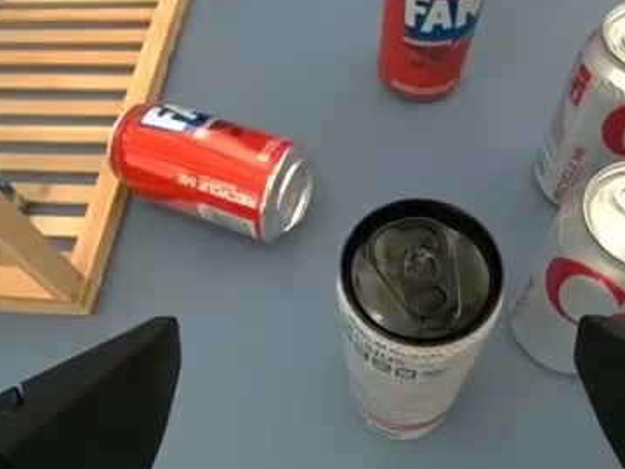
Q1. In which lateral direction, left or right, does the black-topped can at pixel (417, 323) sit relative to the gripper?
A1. right

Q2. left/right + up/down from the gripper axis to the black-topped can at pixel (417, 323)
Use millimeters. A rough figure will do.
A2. right 20 millimetres, down 34 millimetres

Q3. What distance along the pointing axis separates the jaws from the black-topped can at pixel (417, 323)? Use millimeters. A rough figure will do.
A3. 69 millimetres

